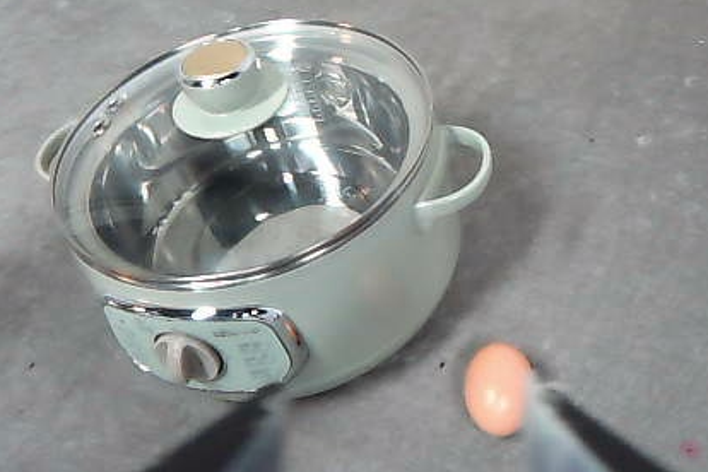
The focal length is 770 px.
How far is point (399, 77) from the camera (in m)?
0.48
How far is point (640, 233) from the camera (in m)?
0.55
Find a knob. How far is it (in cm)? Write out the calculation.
Position in the image: (190, 359)
Endpoints: (158, 357), (219, 357)
Size in pixels = 219 - 158 = 61 px
True size ~ 3.5 cm
Depth = focal length * true size / size in pixels = 770 * 3.5 / 61 = 44.2 cm
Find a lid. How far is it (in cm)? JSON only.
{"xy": [255, 146], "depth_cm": 54.9}
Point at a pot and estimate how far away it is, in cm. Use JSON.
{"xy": [255, 211], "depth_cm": 57.9}
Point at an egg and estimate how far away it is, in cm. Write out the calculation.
Position in the image: (498, 373)
Endpoints: (489, 432), (503, 343)
Size in pixels = sqrt((503 - 489)**2 + (432 - 343)**2) = 90 px
True size ~ 5.4 cm
Depth = focal length * true size / size in pixels = 770 * 5.4 / 90 = 46.2 cm
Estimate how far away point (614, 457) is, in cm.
10.3
